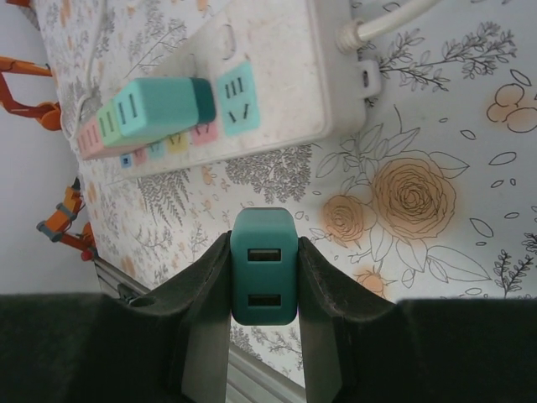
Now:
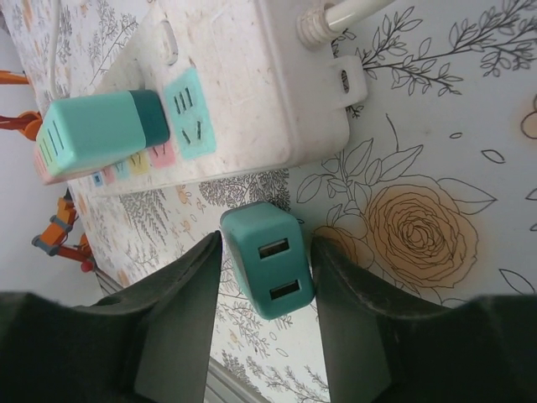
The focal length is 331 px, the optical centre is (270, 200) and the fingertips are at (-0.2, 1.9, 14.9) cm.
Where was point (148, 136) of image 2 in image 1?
[200, 114]
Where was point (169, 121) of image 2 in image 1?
[216, 104]
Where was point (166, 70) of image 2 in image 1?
[221, 63]
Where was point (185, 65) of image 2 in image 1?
[241, 59]
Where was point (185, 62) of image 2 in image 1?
[241, 57]
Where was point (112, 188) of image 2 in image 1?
[143, 168]
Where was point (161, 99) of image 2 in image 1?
[212, 86]
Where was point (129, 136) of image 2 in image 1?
[187, 112]
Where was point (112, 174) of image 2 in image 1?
[145, 154]
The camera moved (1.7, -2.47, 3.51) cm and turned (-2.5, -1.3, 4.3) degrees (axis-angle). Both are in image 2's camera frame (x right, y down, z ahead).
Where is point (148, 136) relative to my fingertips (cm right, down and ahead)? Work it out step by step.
In image 1: (200, 114)
Lens distortion: small
Corrected for the turn = (200, 114) rotated by (2.5, 1.3, -4.3) degrees = (200, 104)
Shift in x = 200 − 148 = 52 px
Pixels from centre = 200 − 270 = -70 px
Depth = (focal length × move right − pixels from centre × move ahead) ÷ shift = (331 × 1.7 − (-70) × 3.51) ÷ 52 = (562.7 − (-245.7)) ÷ 52 = 808.4 ÷ 52 = 15.5 cm
Right of the camera = (x − centre x) × depth ÷ focal length = (148 − 270) × 15.5 ÷ 331 = -5.7 cm
Down from the camera = (y − centre y) × depth ÷ focal length = (136 − 200) × 15.5 ÷ 331 = -3.0 cm
Offset = (right, down, depth) − fingertips = (-5.7, -3.0, 15.5) − (-0.2, 1.9, 14.9) = (-5.5, -4.9, 0.6) cm
If I closed now, would that point be between the fingertips? no
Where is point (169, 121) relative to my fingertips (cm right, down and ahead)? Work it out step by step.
In image 1: (216, 104)
Lens distortion: small
Corrected for the turn = (216, 104) rotated by (2.5, 1.3, -4.3) degrees = (215, 93)
Shift in x = 215 − 169 = 46 px
Pixels from centre = 215 − 270 = -55 px
Depth = (focal length × move right − pixels from centre × move ahead) ÷ shift = (331 × 1.7 − (-55) × 3.51) ÷ 46 = (562.7 − (-193.05)) ÷ 46 = 755.75 ÷ 46 = 16.4 cm
Right of the camera = (x − centre x) × depth ÷ focal length = (169 − 270) × 16.4 ÷ 331 = -5.0 cm
Down from the camera = (y − centre y) × depth ÷ focal length = (121 − 200) × 16.4 ÷ 331 = -3.9 cm
Offset = (right, down, depth) − fingertips = (-5.0, -3.9, 16.4) − (-0.2, 1.9, 14.9) = (-4.8, -5.8, 1.5) cm
If I closed now, would that point be between the fingertips? no
